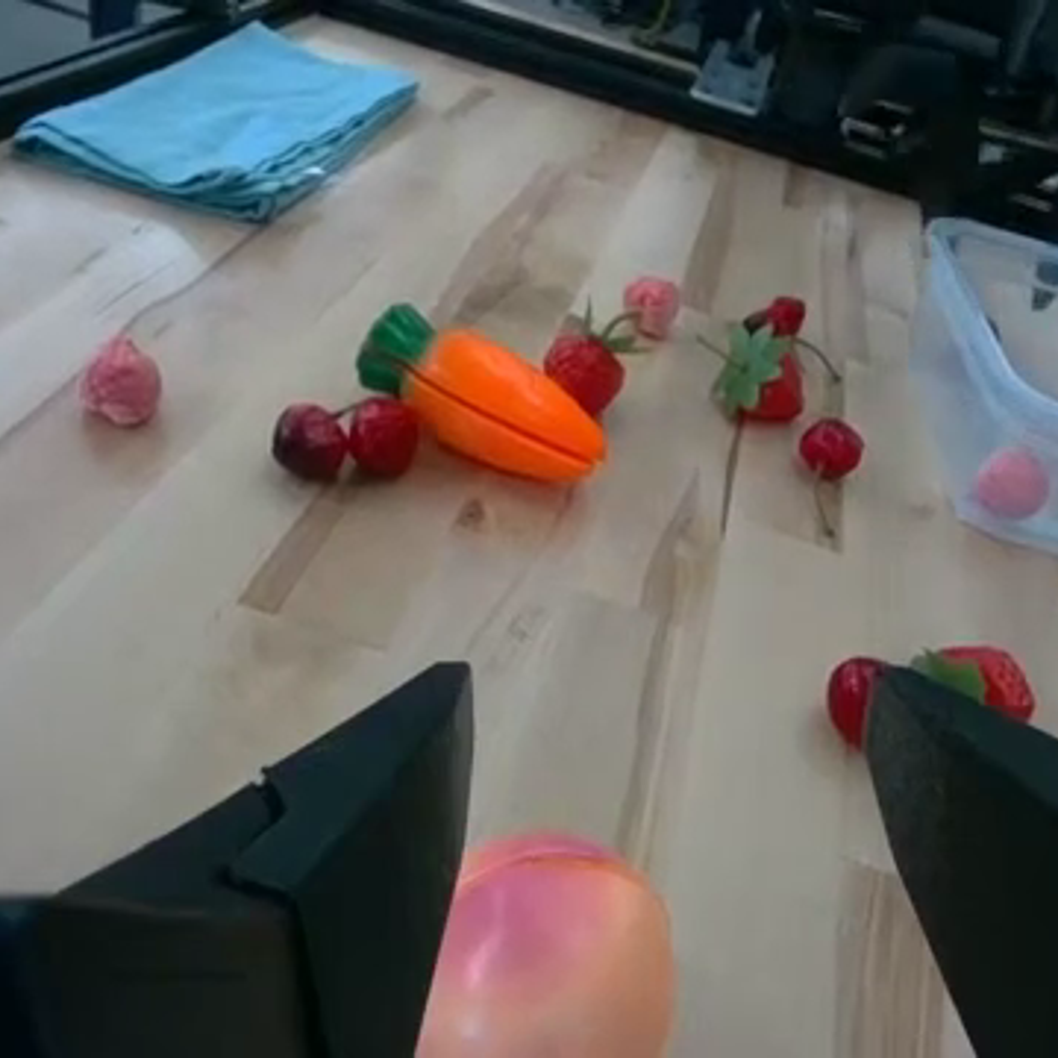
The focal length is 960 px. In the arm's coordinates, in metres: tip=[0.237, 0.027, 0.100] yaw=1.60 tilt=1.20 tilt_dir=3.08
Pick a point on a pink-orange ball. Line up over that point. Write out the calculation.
Pink-orange ball: pixel (542, 938)
Spot straight below the gripper: (523, 1042)
Error right in the picture ≈ 0.002 m
Error up in the picture ≈ 0.018 m
Picture right, in the arm's axes = (cos(yaw), sin(yaw)) = (cos(1.60), sin(1.60)) = (-0.029, 1.000)
Picture up, in the arm's axes = (-sin(yaw), cos(yaw)) = (-1.000, -0.029)
Move = error right * picture right + error up * picture up = 0.002 * (-0.029, 1.000) + 0.018 * (-1.000, -0.029) = (-0.018, 0.001) m
Target = tip + move = (0.237, 0.027) + (-0.018, 0.001) = (0.219, 0.028) m
Length of the move = sqrt((-0.018)^2 + 0.001^2) = 0.018 m
Lined up before moving (within 0.02 m)? 0.018 < 0.02, so yes
